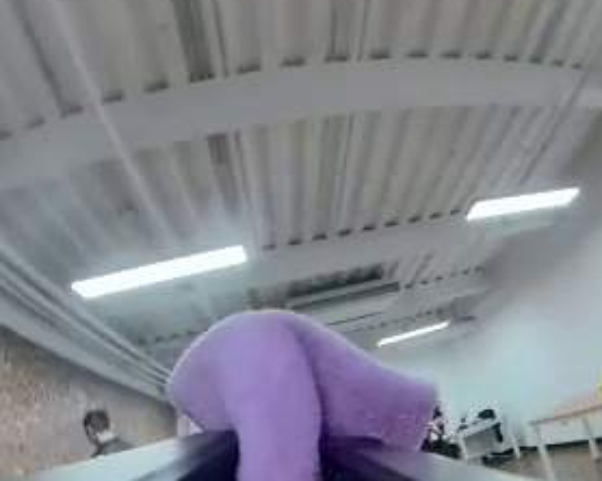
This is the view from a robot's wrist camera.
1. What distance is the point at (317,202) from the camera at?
Approx. 2.651 metres.
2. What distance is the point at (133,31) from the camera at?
Approx. 1.337 metres.
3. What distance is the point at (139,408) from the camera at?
Approx. 3.859 metres.
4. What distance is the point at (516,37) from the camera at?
Approx. 1.741 metres.
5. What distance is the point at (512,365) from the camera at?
Approx. 3.906 metres.
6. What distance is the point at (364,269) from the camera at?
Approx. 3.677 metres.
